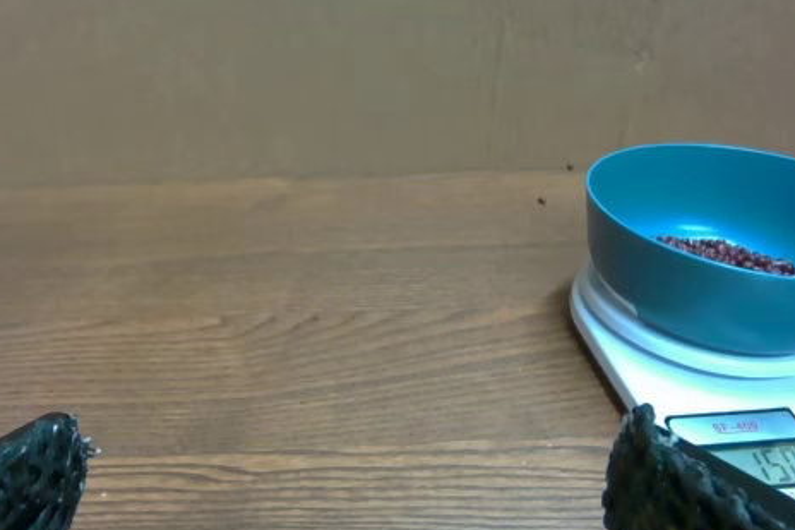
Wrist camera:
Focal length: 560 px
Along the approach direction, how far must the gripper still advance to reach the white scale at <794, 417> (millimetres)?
145mm
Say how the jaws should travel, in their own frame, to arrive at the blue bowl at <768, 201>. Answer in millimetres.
276mm to the right / 62mm down / 276mm forward
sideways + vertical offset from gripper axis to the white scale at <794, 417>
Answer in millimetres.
224mm to the right / 129mm down
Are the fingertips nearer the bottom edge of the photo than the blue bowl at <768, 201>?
yes
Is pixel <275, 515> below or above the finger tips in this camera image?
below
